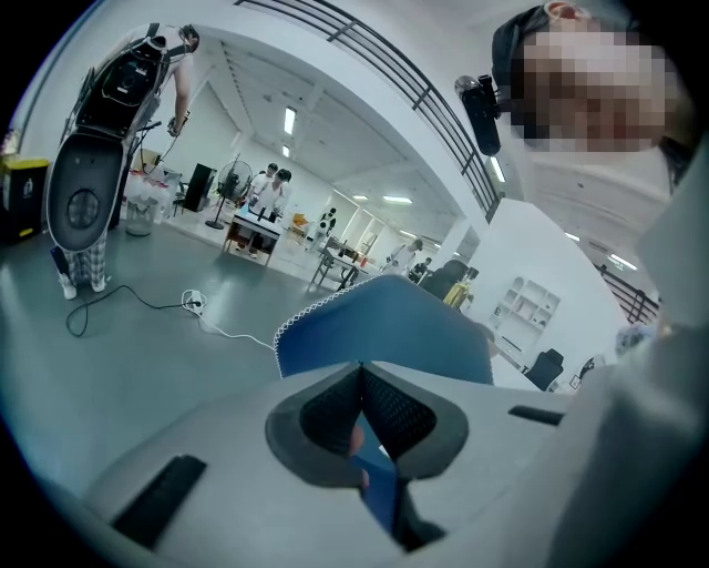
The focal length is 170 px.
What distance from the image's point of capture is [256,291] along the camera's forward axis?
1.40m

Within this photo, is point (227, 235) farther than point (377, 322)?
Yes

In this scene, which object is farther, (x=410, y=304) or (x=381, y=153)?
(x=381, y=153)

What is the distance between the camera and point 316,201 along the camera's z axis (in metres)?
5.69

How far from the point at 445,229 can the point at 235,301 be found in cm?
553.8

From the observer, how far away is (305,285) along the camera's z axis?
208.7 cm

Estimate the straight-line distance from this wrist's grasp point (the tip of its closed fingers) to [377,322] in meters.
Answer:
0.19

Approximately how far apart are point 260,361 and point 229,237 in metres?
1.64

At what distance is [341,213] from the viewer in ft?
19.18

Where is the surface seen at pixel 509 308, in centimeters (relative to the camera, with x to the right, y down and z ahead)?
(273.8, 49.2, 239.7)

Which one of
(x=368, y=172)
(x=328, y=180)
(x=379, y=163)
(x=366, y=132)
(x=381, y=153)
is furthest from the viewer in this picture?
(x=328, y=180)

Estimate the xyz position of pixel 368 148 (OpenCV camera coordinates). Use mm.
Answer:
(218, -2652, 2803)

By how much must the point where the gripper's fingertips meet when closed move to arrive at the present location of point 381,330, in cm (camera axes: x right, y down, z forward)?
(3.5, 3.3, 18.1)

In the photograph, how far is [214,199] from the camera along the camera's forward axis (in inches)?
148.83

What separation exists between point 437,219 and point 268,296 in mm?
4800

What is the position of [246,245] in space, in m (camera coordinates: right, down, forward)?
(-1.363, -0.444, 1.820)

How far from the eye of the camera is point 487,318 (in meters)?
2.67

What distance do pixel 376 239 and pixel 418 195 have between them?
242.8 cm

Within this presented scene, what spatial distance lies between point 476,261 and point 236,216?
14.256ft

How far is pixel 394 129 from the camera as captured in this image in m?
1.66

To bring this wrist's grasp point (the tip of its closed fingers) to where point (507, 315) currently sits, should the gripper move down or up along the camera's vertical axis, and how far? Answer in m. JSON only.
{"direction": "down", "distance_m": 0.557}

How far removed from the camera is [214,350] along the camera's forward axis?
70.6 centimetres

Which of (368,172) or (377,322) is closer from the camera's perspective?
(377,322)

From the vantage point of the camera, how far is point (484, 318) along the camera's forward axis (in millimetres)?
2715

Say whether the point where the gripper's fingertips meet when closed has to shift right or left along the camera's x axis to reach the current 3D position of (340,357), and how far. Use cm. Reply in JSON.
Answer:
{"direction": "left", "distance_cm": 3.8}

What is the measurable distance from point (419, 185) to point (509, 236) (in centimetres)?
225.2

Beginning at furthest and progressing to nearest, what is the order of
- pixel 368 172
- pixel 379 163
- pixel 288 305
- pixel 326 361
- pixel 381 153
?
pixel 368 172 > pixel 379 163 > pixel 381 153 > pixel 288 305 > pixel 326 361
